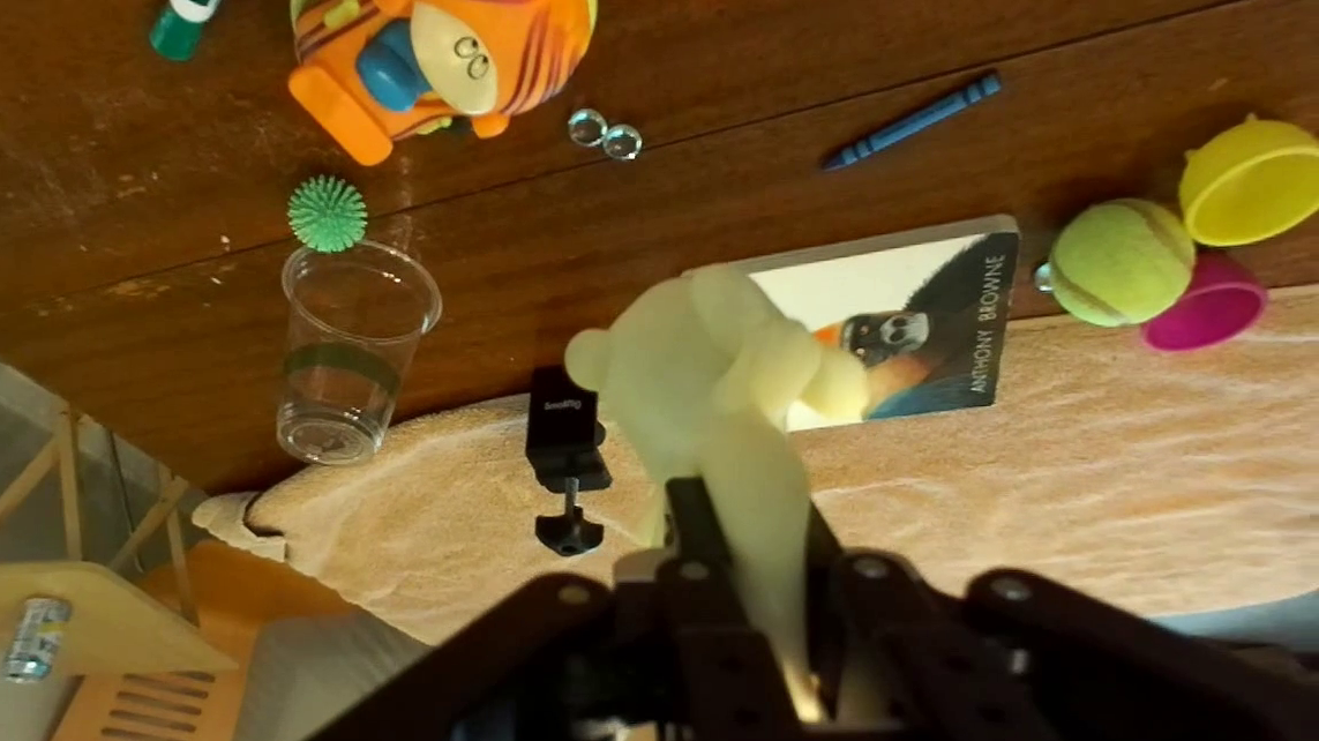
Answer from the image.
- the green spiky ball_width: 4 cm
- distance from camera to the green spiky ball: 43 cm
